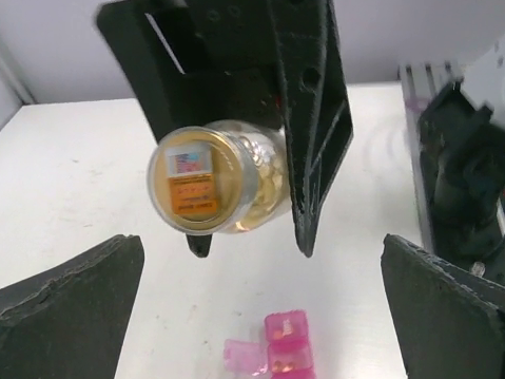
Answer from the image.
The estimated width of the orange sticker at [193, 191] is 1.7 centimeters.
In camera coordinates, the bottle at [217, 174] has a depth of 15.0 centimeters.
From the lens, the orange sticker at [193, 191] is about 15.1 centimeters away.
